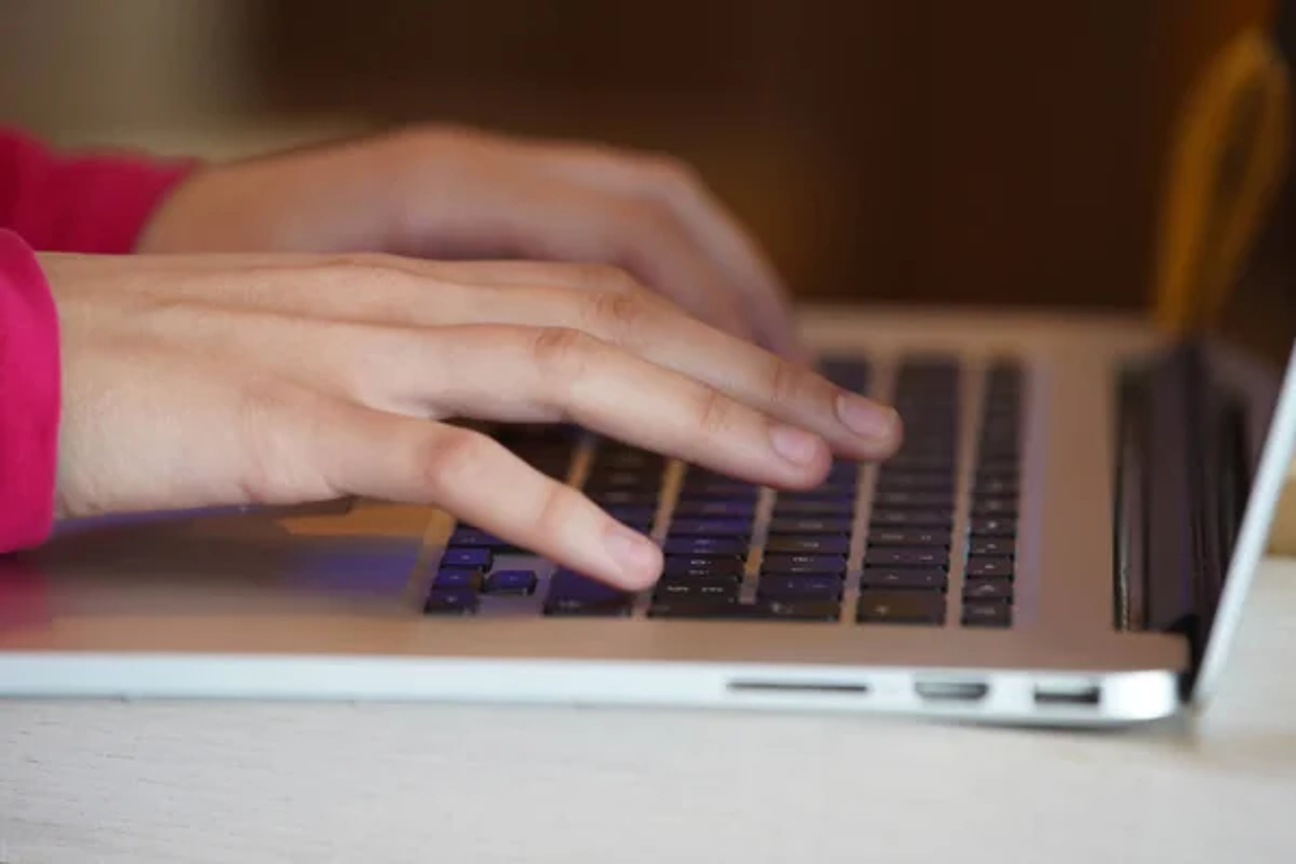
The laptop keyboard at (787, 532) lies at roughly 59.5 cm from the camera.
